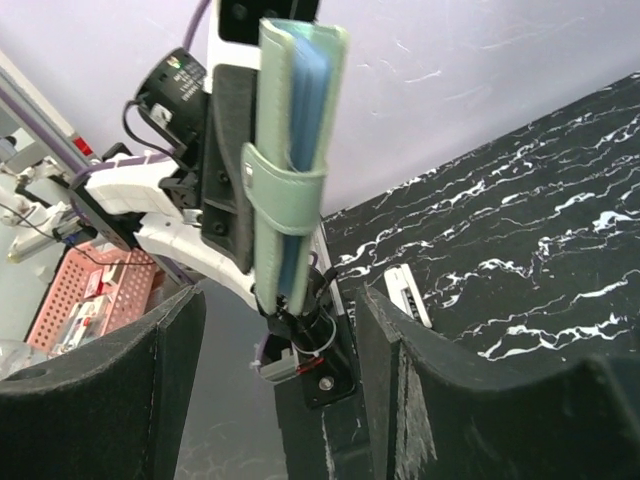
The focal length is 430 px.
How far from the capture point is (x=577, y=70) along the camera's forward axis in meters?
0.759

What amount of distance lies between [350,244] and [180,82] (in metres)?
0.472

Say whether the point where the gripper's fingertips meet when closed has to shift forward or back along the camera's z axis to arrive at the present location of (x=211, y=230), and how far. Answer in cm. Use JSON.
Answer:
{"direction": "forward", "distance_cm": 10.2}

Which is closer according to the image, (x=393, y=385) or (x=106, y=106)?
(x=393, y=385)

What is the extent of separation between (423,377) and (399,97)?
723 mm

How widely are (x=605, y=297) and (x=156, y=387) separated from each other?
0.532 meters

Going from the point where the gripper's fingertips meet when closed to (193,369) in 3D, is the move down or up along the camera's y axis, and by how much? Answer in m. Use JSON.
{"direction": "down", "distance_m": 0.020}

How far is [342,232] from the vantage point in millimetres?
761

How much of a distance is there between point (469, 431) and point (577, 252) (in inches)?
22.53

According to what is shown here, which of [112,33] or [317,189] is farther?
[112,33]

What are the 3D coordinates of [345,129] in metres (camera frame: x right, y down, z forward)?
(0.043, -0.191, 0.757)

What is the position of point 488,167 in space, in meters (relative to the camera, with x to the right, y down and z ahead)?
(0.274, -0.118, 0.718)

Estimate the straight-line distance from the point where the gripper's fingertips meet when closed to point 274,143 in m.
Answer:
0.051

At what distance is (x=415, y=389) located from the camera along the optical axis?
3.03 inches

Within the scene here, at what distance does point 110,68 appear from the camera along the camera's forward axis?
25.15 inches

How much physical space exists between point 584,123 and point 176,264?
0.752 metres

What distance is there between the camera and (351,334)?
609 mm

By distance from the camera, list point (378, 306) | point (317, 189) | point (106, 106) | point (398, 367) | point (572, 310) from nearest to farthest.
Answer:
point (398, 367) < point (378, 306) < point (317, 189) < point (572, 310) < point (106, 106)

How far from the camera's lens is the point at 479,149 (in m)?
0.760

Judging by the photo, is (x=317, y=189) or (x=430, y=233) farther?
(x=430, y=233)

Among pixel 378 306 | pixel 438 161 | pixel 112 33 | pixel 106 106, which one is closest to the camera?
pixel 378 306

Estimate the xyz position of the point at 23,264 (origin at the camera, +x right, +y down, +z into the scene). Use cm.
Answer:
(-181.5, 15.0, 255.0)

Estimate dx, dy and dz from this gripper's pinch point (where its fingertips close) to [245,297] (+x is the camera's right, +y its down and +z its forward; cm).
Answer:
(-7.9, 5.3, 39.1)

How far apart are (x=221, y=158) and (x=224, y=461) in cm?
45.5

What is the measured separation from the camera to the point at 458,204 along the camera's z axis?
2.262 ft

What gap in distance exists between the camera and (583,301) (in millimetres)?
498

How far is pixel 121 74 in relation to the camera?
0.647 m
